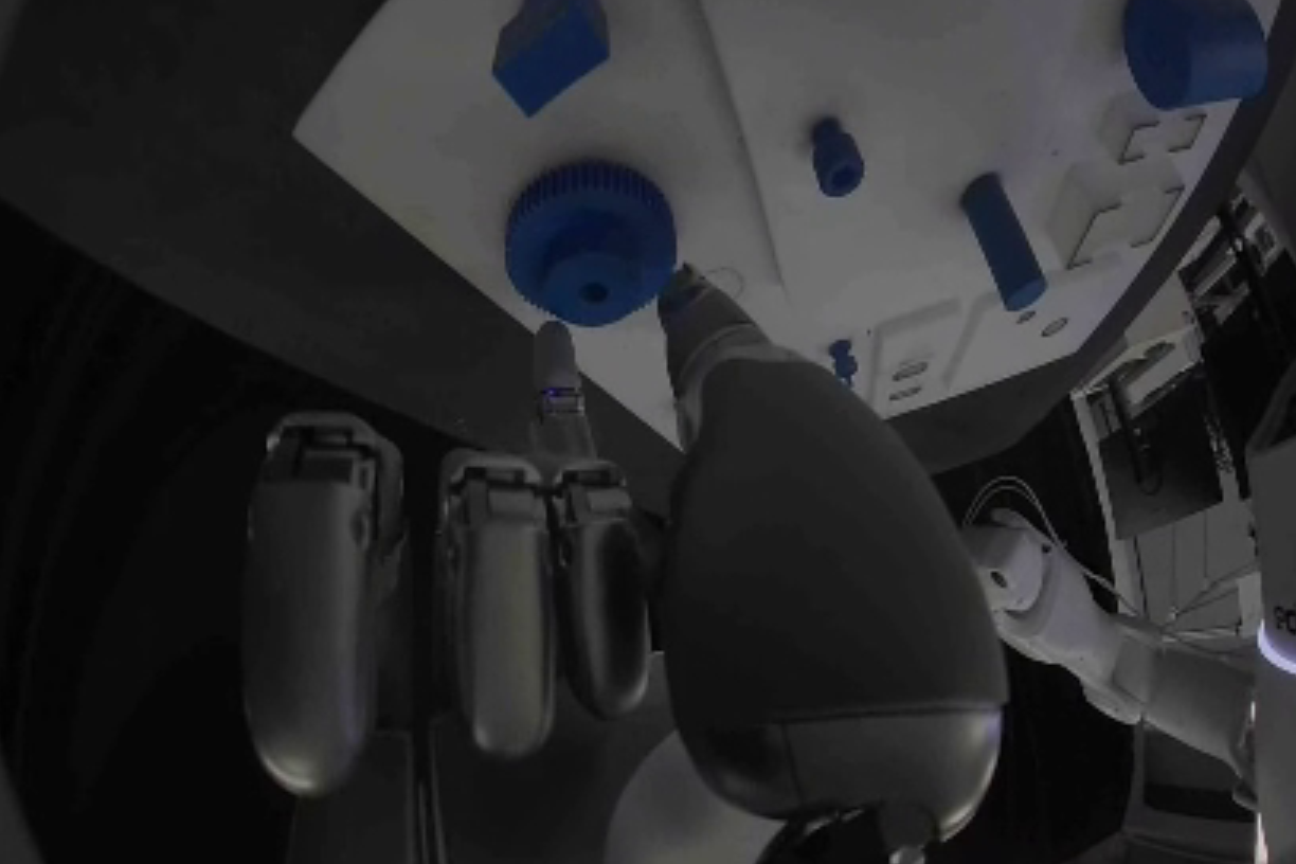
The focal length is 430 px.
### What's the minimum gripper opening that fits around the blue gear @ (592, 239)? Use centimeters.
The blue gear @ (592, 239) measures 5.7 cm across.

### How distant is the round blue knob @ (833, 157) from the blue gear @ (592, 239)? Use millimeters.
Going straight from the blue gear @ (592, 239) to the round blue knob @ (833, 157) covers 73 mm.

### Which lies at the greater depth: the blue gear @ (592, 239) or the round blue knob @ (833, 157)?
Of the two, the blue gear @ (592, 239) and the round blue knob @ (833, 157), the farther is the blue gear.

